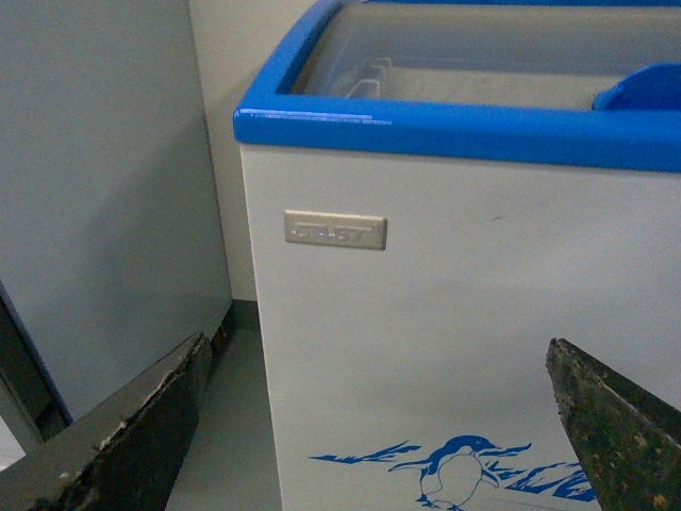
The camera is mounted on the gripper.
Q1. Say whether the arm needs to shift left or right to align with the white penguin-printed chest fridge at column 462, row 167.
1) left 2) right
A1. 2) right

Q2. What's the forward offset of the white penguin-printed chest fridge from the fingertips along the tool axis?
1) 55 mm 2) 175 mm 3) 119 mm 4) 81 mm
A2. 2) 175 mm

